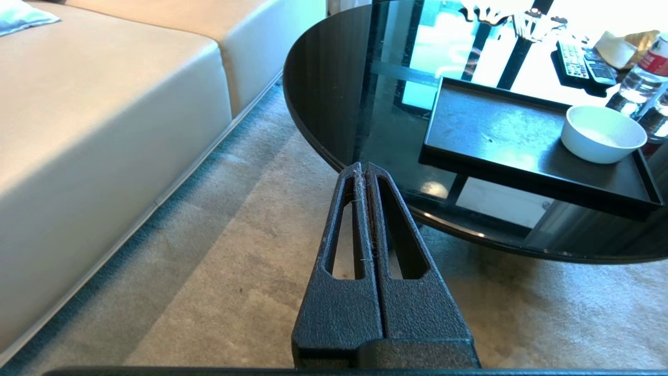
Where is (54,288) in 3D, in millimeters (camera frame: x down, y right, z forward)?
(171, -521, 632)

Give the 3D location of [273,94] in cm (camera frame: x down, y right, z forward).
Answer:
(-44.1, -26.1, 147.8)

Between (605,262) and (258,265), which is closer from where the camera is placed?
(605,262)

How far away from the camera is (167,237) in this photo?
951mm

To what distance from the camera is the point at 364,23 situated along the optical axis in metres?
0.918

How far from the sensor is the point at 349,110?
0.644 meters

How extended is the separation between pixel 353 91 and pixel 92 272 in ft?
2.159

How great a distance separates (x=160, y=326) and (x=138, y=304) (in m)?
0.086

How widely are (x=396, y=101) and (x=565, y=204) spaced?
34.4cm

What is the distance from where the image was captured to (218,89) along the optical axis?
3.169ft

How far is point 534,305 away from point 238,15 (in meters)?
1.146

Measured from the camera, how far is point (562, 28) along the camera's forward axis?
3.146 feet

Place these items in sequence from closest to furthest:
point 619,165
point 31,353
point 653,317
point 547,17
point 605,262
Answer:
point 605,262, point 619,165, point 31,353, point 653,317, point 547,17

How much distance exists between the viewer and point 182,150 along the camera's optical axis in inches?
34.74

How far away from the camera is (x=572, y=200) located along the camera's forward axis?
0.514 metres

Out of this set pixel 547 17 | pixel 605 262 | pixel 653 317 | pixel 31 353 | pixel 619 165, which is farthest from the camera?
pixel 547 17

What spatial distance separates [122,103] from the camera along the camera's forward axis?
2.172 ft

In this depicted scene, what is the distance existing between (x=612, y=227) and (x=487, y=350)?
43.2 centimetres

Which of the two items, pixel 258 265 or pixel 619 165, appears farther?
pixel 258 265

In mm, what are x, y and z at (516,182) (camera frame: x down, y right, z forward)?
(-21, 291, 536)

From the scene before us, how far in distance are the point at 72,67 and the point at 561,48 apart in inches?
45.13

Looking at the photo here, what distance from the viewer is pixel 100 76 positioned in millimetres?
715

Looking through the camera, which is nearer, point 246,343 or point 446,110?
point 446,110
